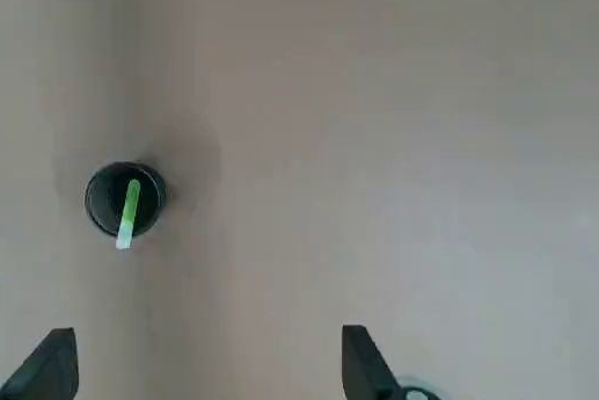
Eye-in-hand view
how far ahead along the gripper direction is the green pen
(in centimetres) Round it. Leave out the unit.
35
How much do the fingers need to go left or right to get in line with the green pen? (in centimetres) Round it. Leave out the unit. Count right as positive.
-12
